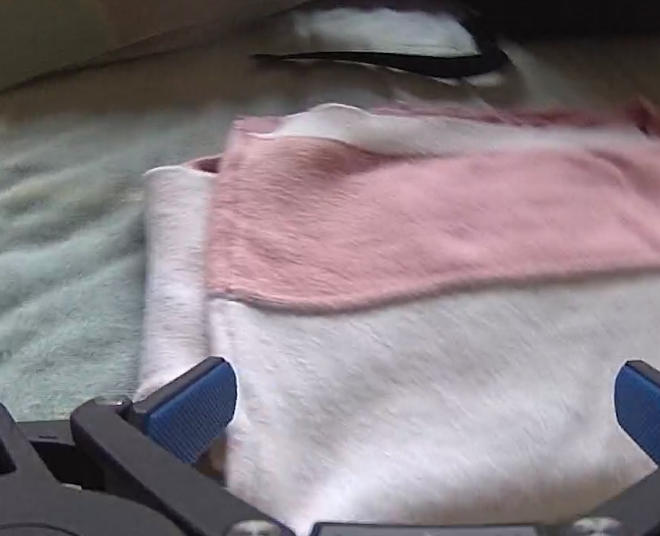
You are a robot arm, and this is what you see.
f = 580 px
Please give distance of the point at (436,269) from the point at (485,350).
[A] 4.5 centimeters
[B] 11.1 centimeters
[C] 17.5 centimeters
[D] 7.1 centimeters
A
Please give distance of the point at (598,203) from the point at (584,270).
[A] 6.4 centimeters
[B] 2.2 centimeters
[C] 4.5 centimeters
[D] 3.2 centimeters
A
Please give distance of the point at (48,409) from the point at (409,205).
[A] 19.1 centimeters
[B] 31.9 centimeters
A
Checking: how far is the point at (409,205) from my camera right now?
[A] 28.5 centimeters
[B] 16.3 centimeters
A
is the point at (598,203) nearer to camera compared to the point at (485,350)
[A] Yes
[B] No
B
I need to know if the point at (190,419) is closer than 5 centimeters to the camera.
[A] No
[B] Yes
A
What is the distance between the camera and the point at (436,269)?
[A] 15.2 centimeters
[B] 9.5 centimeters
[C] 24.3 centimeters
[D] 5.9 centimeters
C
